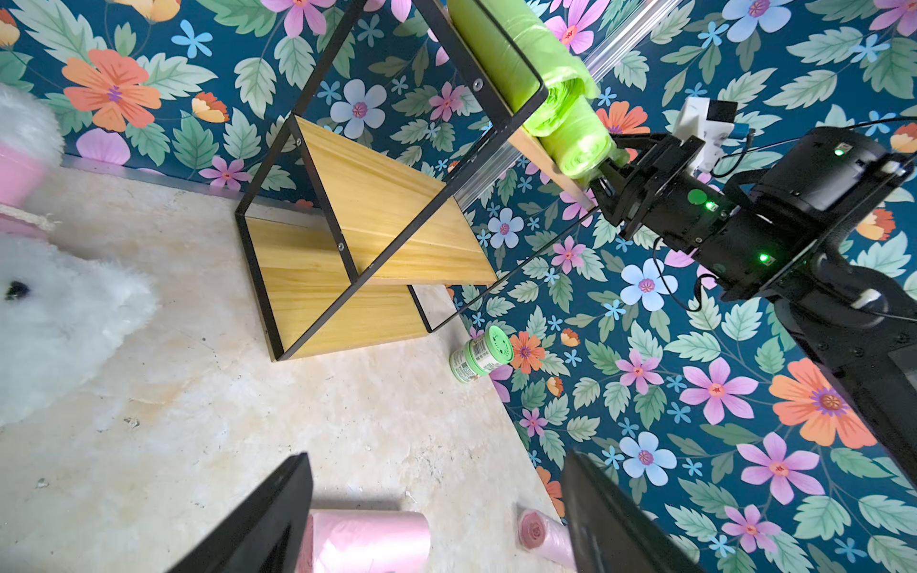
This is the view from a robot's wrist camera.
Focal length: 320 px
From the viewpoint of someone facing the lens, which side is the pink roll at [351, 542] on when compared to the lime green roll at [578, 146], right or left? Right
If I stand where the camera is, which way do I move my hand to go from the pink roll at [351, 542] to the lime green roll at [578, 146], left or right? Right
